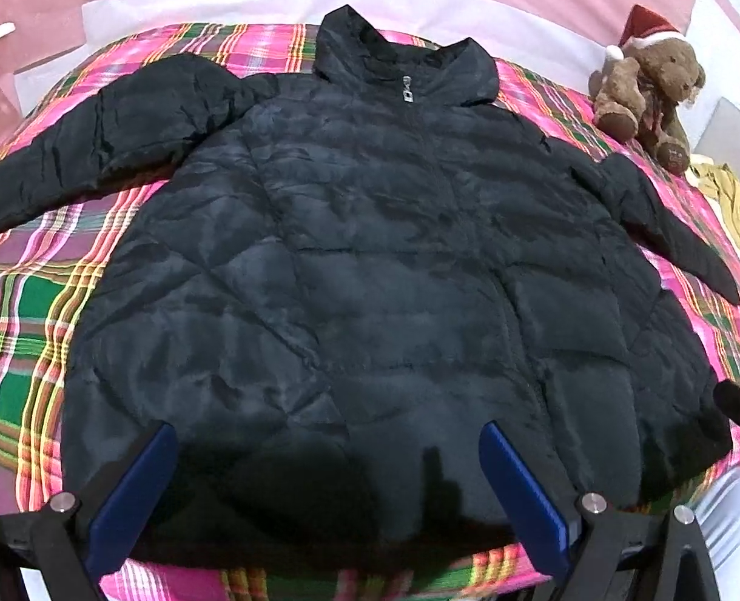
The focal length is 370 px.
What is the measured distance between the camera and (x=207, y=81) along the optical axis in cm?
29.5

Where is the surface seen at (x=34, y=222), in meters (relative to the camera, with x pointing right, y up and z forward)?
(-0.293, 0.074, 0.225)

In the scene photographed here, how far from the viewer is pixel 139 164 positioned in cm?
26.3

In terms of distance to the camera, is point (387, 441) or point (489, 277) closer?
point (387, 441)

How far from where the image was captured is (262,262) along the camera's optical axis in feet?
0.70

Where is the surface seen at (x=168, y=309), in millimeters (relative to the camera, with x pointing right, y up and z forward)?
(-103, -4, 171)

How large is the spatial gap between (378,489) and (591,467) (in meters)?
0.12

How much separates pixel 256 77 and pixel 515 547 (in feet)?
1.51

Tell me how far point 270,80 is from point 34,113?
466 mm

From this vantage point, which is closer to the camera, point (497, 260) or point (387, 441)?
point (387, 441)

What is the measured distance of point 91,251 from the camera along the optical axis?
0.22m

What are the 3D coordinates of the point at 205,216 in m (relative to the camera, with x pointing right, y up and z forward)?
(-0.105, 0.055, 0.222)

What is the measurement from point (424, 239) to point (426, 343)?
0.09 metres

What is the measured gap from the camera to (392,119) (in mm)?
377

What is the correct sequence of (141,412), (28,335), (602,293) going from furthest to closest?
(602,293) > (28,335) > (141,412)

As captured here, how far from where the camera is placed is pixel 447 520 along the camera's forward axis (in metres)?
0.15

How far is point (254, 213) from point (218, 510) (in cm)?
18.2

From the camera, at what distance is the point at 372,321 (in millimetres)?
208

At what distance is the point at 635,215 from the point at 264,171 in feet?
1.39

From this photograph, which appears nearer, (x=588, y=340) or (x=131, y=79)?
(x=588, y=340)

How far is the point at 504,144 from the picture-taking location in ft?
1.30

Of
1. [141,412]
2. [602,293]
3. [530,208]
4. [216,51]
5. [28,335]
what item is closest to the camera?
[141,412]

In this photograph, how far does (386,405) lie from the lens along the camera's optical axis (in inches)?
7.02
